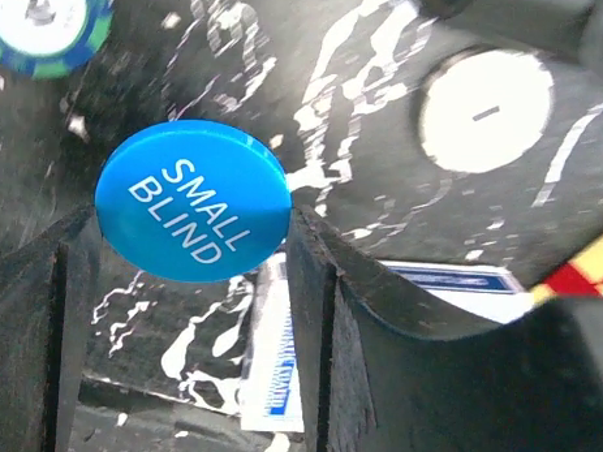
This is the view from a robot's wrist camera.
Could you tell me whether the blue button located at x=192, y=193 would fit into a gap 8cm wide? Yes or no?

yes

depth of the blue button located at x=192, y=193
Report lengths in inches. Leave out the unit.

5.3

